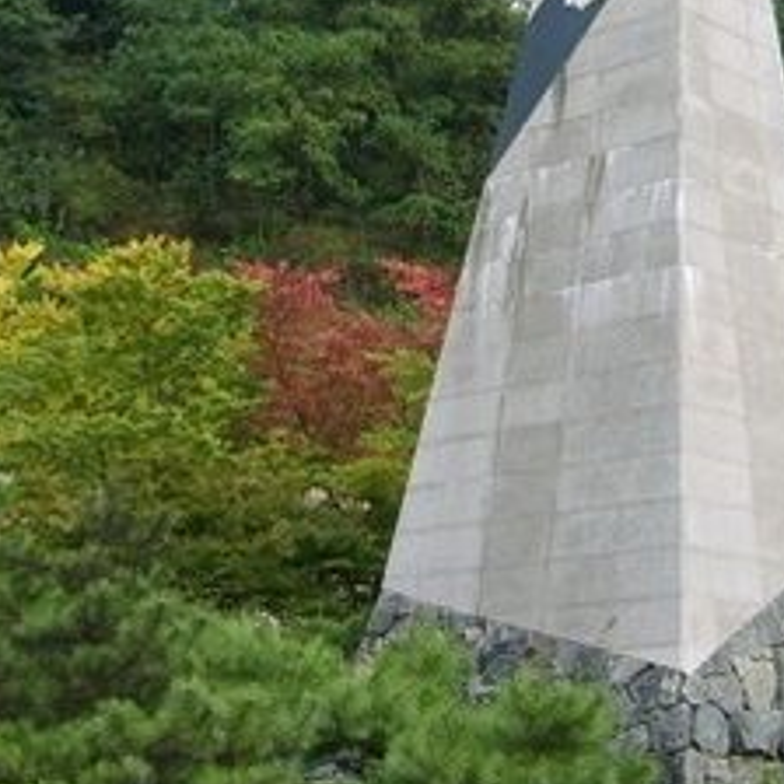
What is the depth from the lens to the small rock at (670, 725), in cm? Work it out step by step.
Edges: (673, 701), (672, 758)
Real size parallel to the image plane ≈ 26.5 cm
Size in the image = √((673 - 672)² + (758 - 701)²) = 57 px
Focal length ≈ 2220 px
Depth = focal length · real size / size in the image = 2220 · 26.5 / 57 = 1032.1 cm
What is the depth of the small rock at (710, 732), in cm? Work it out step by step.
Edges: (710, 704), (710, 753)
Real size parallel to the image plane ≈ 23.1 cm
Size in the image = 753 - 704 = 49 px
Depth = focal length · real size / size in the image = 2220 · 23.1 / 49 = 1046.6 cm
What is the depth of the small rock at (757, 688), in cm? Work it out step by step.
Edges: (757, 658), (757, 712)
Real size parallel to the image plane ≈ 26.0 cm
Size in the image = 712 - 658 = 54 px
Depth = focal length · real size / size in the image = 2220 · 26.0 / 54 = 1068.9 cm
